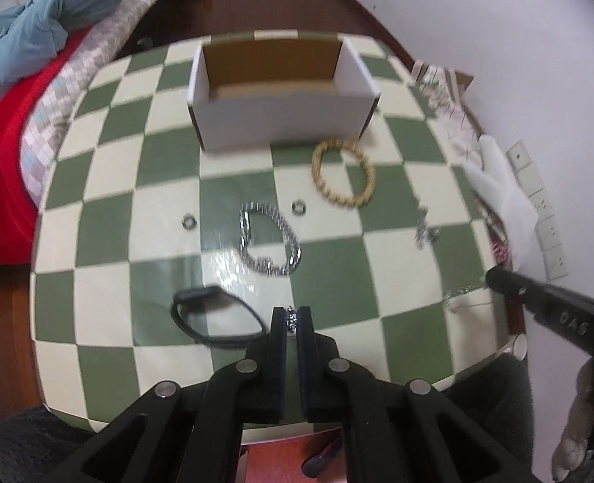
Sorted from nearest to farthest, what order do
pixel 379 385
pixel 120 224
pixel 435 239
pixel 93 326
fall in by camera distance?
pixel 379 385 < pixel 93 326 < pixel 120 224 < pixel 435 239

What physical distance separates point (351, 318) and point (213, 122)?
0.222 metres

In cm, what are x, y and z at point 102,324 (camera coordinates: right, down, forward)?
(-18.7, 7.9, 19.1)

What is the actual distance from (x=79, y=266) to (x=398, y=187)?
1.175 feet

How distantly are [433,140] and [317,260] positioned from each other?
24.3 cm

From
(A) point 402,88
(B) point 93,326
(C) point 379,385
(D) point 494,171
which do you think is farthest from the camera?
(D) point 494,171

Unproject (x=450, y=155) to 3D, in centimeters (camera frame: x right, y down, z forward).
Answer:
(21.1, -11.8, 30.1)

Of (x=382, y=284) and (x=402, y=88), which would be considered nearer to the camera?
(x=382, y=284)

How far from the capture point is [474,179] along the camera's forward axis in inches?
22.05

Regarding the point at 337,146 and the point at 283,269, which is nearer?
the point at 283,269

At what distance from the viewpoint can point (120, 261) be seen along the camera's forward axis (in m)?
0.213

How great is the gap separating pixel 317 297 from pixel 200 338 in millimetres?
106

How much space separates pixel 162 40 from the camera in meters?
1.004

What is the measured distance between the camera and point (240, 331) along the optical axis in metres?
0.208

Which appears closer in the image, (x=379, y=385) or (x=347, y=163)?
(x=379, y=385)

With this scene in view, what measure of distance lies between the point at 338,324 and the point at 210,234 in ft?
0.464

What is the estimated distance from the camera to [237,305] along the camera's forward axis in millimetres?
215

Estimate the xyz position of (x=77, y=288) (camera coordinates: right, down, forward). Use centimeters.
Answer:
(-22.6, 4.8, 19.7)

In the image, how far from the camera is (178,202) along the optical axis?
23.9cm

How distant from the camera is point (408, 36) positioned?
37.69 inches

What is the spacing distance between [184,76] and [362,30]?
4.939 feet

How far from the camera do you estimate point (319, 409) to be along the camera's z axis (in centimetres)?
6.2

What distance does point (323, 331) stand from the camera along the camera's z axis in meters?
0.216
